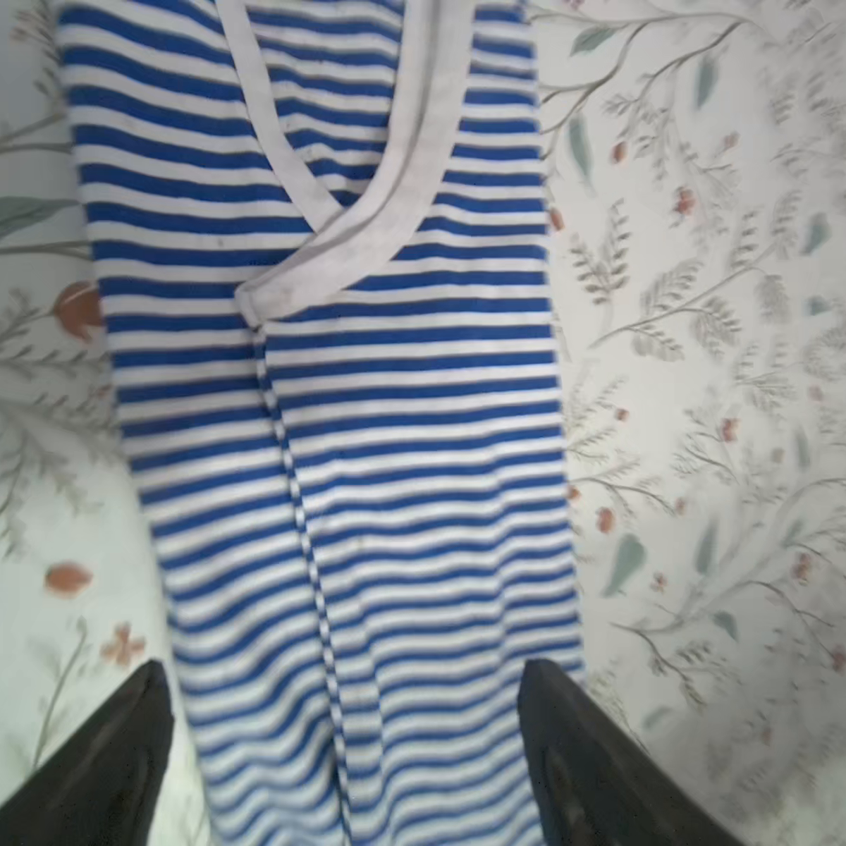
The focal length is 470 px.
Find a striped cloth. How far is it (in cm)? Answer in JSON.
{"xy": [342, 438], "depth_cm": 16.2}
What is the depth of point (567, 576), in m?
0.200
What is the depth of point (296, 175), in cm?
15.4
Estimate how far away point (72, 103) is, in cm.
13.3
